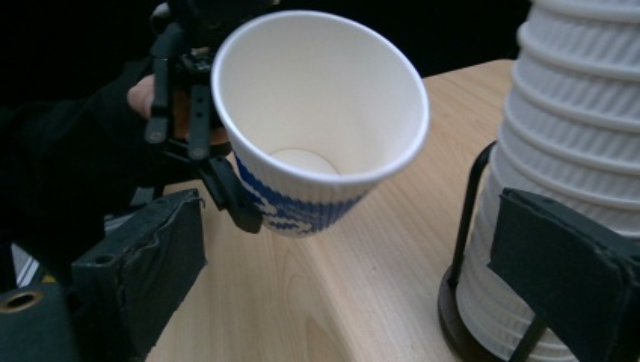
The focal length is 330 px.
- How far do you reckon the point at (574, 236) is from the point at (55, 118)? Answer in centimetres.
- 37.9cm
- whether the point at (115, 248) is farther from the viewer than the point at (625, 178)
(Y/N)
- N
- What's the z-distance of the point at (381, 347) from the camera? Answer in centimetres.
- 22.7cm
